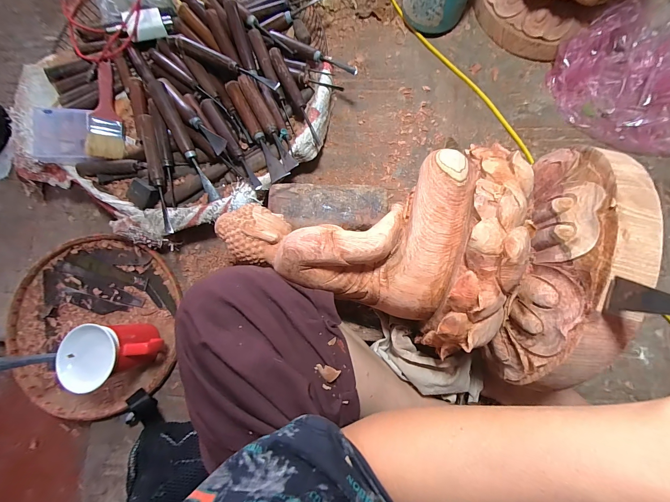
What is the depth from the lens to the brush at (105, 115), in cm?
47.8
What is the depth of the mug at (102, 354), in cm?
45.0
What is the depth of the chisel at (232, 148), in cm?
44.8
